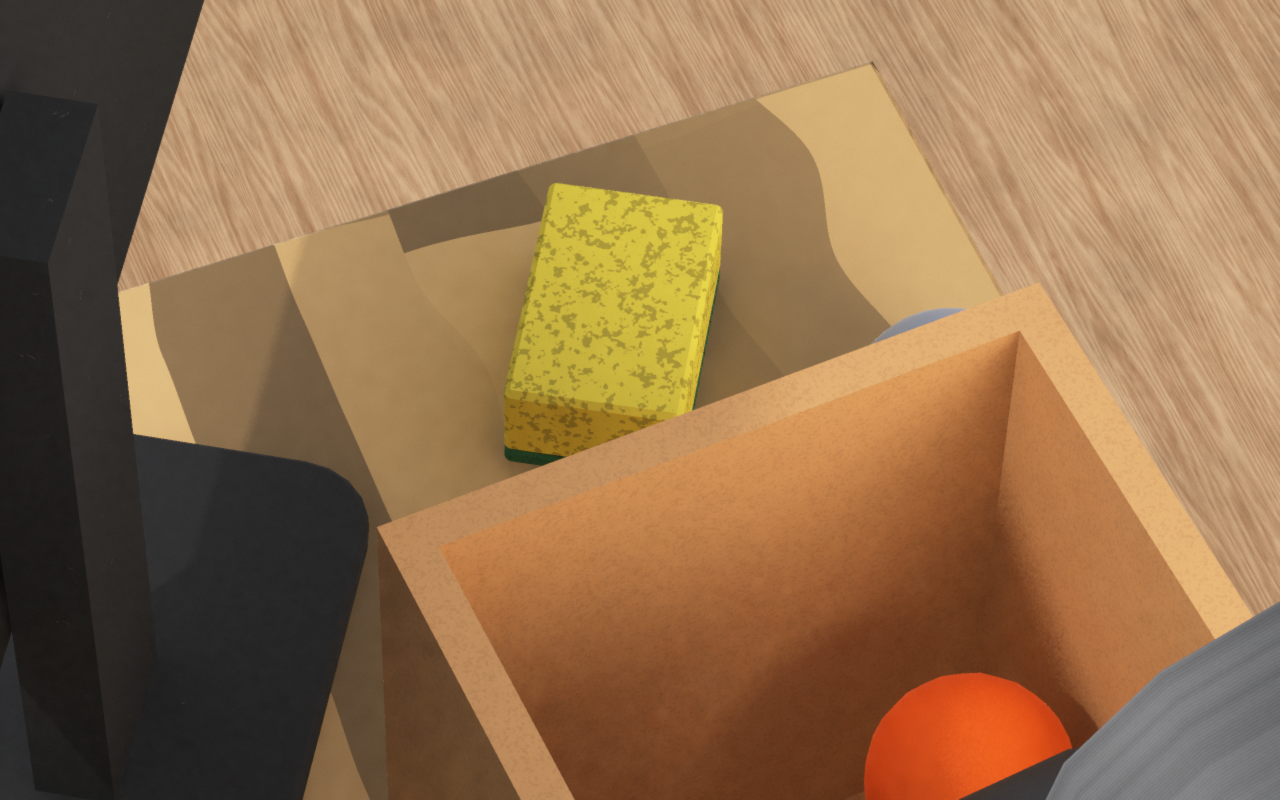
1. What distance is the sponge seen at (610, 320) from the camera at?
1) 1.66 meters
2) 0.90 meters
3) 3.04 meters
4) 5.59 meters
1) 1.66 meters
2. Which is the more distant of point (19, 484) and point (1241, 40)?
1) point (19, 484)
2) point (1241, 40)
2) point (1241, 40)
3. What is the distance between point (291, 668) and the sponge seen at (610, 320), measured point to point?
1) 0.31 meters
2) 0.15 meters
2) 0.15 meters
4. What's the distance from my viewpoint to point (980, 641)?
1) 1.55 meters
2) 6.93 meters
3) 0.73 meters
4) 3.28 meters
1) 1.55 meters
